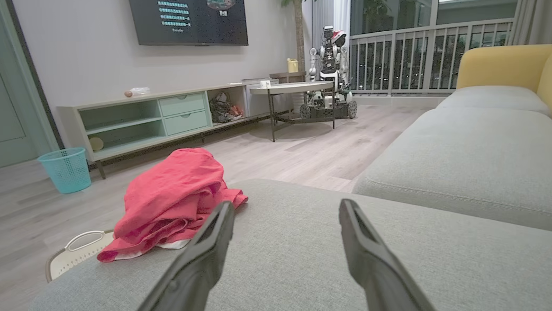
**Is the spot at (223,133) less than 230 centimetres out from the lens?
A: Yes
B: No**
B

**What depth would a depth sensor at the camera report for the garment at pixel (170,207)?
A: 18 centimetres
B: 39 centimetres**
B

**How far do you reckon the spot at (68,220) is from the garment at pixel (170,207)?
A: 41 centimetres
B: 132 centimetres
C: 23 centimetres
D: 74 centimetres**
B

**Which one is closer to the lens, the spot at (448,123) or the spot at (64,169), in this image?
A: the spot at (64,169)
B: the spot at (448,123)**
B

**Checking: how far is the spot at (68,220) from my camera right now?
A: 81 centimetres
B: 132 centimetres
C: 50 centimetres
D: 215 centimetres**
B

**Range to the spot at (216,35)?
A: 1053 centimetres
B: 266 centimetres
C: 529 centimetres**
B

